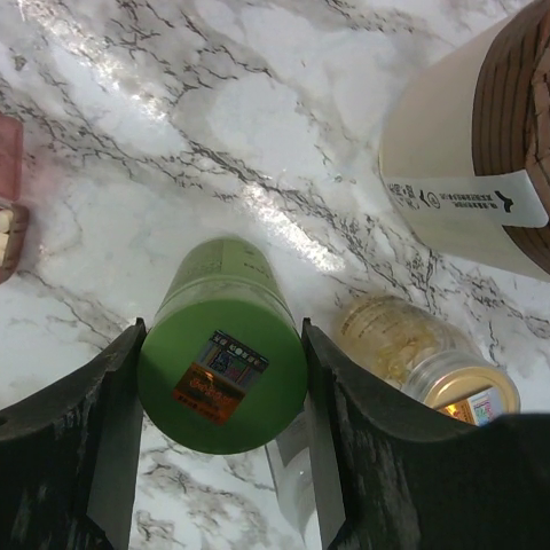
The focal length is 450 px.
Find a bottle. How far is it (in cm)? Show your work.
Location: (207, 300)
Edges: (139, 380), (292, 320)
Apparent size = √((292 − 139)² + (380 − 320)²) = 164 px
Real size ≈ 4.7 cm
Distance = focal length × real size / apparent size = 450 × 4.7 / 164 = 12.9 cm
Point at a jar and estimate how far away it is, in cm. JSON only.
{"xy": [402, 338], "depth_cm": 19.4}
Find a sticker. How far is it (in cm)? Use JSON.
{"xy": [222, 375], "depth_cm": 12.6}
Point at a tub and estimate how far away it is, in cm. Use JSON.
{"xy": [448, 149], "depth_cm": 16.6}
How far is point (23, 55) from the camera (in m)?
0.210
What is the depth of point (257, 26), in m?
0.217
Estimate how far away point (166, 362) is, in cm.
12.5
